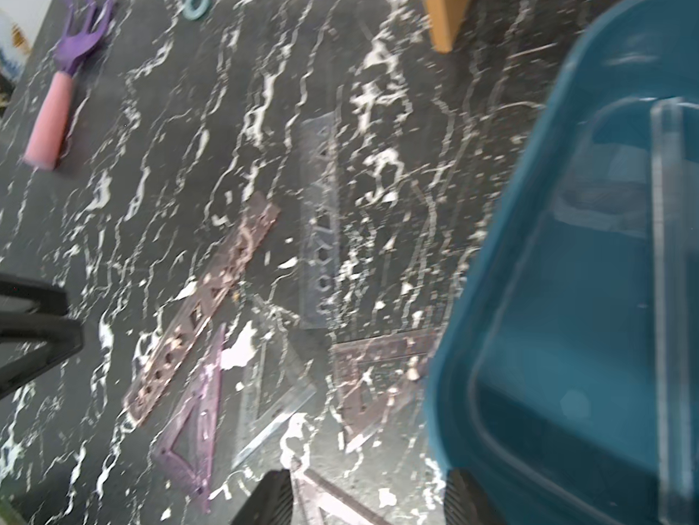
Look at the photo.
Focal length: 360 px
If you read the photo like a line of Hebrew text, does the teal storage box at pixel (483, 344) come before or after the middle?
before
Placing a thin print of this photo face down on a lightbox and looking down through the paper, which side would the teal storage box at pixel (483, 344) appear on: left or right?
left
